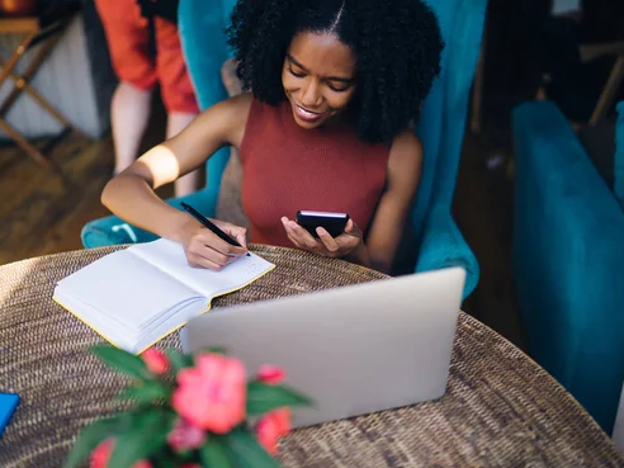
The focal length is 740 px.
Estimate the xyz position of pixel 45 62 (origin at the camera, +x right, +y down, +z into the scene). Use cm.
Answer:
(-126, -81, 347)

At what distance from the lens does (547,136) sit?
203cm

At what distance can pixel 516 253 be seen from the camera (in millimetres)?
2432

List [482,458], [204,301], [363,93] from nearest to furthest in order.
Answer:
[482,458]
[204,301]
[363,93]

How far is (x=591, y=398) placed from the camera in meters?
1.67

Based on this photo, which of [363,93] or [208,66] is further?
[208,66]

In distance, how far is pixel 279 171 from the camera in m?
1.57

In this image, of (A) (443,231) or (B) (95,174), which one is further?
(B) (95,174)

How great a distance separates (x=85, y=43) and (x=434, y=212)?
2.32 meters

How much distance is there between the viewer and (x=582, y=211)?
64.7 inches

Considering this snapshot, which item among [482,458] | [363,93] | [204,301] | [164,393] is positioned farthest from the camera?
[363,93]

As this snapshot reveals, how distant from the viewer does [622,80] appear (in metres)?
2.98

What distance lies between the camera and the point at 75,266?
1.32 m

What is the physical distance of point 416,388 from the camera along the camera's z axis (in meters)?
1.01

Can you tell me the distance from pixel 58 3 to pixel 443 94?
7.00 ft

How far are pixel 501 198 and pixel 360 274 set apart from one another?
6.51ft

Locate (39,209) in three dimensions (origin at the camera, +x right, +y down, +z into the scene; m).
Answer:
(-1.11, -0.10, 2.99)

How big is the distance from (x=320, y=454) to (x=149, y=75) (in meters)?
2.20

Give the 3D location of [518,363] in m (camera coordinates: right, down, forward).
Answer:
(0.31, 0.19, 1.11)

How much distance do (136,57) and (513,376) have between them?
216 cm

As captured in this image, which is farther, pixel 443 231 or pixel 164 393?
pixel 443 231

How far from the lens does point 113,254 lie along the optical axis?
1.33m

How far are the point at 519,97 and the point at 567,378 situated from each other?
7.68ft
